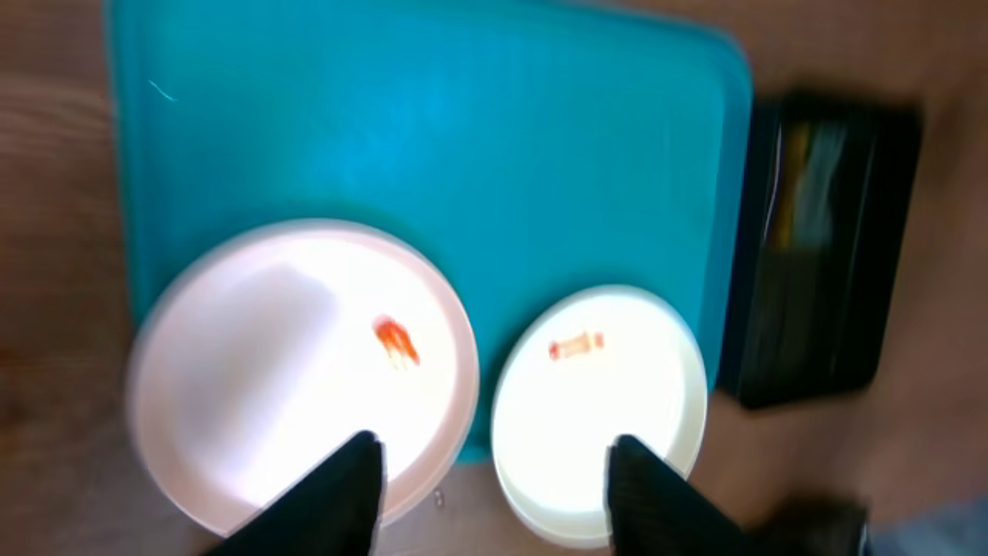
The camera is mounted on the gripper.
Please say whether the white plate located at 266,376 lies to the right of the robot's hand. (Y/N)
Answer:
N.
Camera-to-white plate located at 266,376 range (cm)? A rough figure will do. Write numbers in words.
Answer:
Twenty-nine centimetres.
